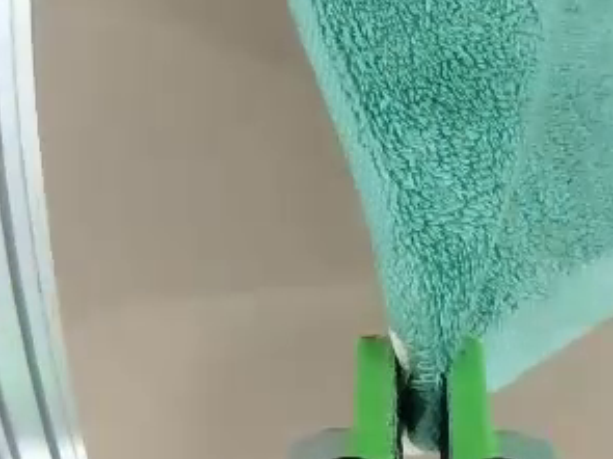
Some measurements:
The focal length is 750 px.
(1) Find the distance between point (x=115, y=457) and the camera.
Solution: 31 cm
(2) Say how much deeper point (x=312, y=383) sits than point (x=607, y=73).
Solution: 8 cm
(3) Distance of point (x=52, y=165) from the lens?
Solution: 26 cm
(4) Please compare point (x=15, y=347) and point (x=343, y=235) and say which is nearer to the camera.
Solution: Point (x=343, y=235)
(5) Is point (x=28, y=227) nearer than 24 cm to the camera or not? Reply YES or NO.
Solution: NO
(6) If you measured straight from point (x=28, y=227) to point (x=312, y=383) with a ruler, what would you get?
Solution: 21 cm
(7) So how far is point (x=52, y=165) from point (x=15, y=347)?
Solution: 22 cm
